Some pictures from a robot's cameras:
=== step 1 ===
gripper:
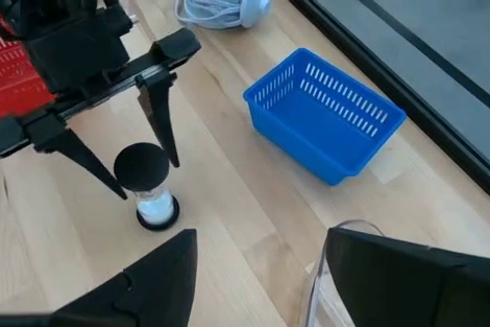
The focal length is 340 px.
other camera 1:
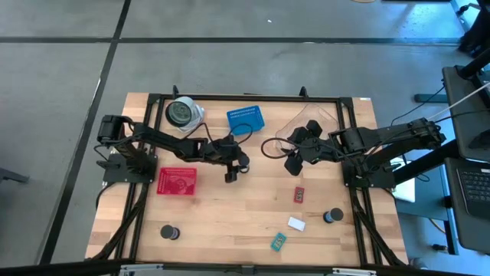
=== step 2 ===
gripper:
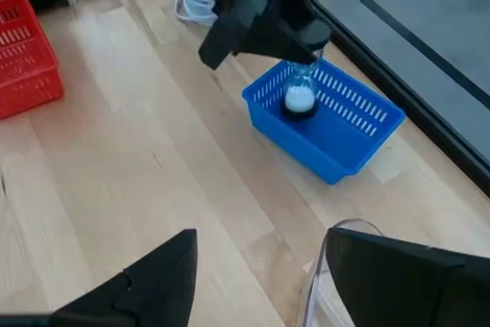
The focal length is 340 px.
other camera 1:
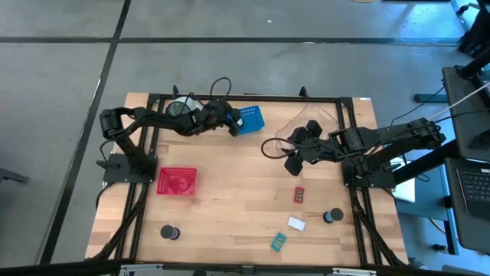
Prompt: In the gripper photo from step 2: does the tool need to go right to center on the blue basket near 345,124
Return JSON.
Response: {"value": true}

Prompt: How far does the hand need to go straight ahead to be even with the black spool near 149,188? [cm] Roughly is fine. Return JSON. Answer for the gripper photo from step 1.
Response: {"value_cm": 16}

